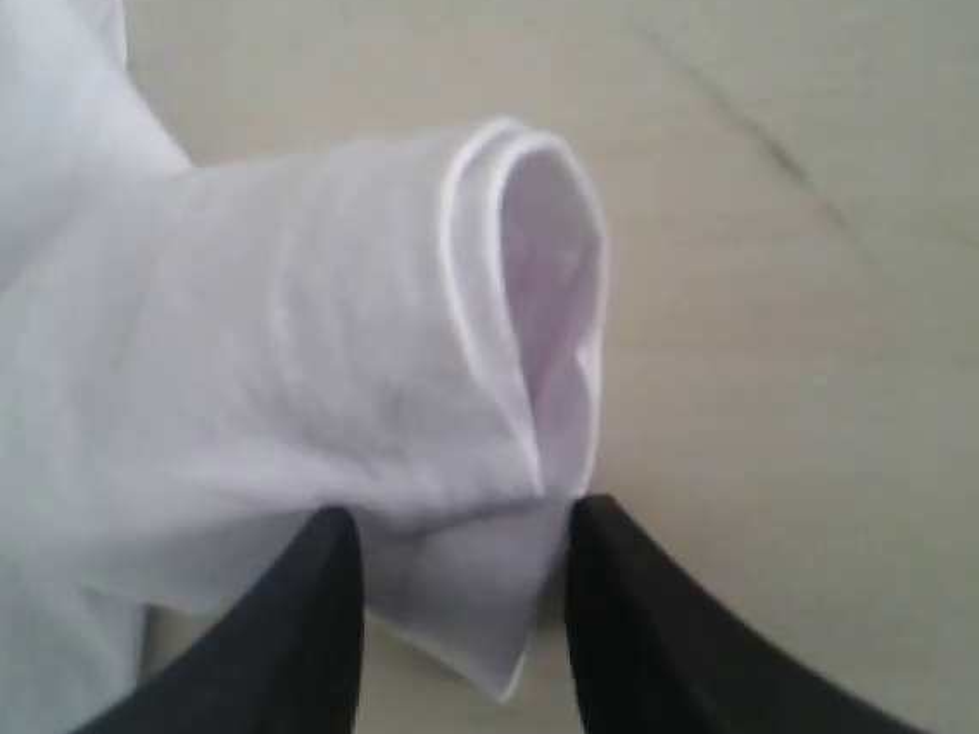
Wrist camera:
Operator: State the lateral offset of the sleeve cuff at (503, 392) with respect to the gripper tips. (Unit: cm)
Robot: 0.3 centimetres to the right
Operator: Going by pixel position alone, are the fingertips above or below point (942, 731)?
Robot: above
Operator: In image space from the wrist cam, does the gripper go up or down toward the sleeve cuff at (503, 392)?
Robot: up
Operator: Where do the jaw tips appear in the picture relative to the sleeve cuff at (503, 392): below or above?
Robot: below
